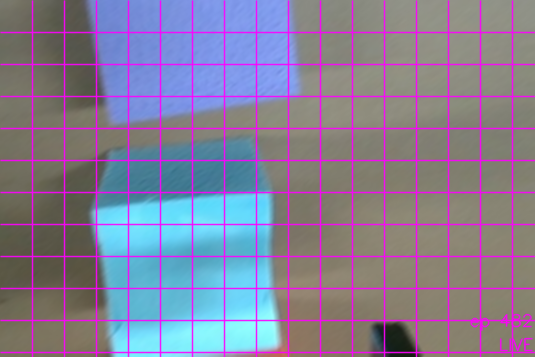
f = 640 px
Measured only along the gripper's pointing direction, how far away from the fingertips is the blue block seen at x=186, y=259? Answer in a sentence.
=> The forward distance from the fingertips along the approach axis to the blue block seen at x=186, y=259 is 3.4 cm.
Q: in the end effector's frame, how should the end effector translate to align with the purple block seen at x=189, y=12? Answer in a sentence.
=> To point right at the purple block seen at x=189, y=12, I need to shift 0.1 cm right and 8.3 cm up.
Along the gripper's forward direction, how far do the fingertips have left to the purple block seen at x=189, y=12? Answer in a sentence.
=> The along-axis distance from the fingertips to the purple block seen at x=189, y=12 works out to 2.7 cm.
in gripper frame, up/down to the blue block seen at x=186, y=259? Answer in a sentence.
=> According to the wrist camera, the blue block seen at x=186, y=259 sits relative to the claw's center line at 0.8 cm up.
